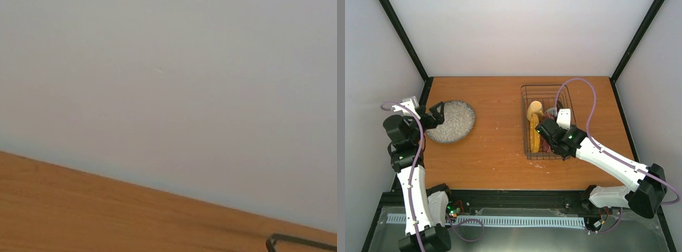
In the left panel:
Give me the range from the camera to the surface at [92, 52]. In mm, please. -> 575mm
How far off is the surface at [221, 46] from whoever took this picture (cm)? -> 61.7cm
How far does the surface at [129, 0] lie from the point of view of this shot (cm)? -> 55.0cm
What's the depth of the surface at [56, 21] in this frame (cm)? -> 54.2cm
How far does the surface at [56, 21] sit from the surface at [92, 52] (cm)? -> 6.1cm
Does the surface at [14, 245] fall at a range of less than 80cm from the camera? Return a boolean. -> True
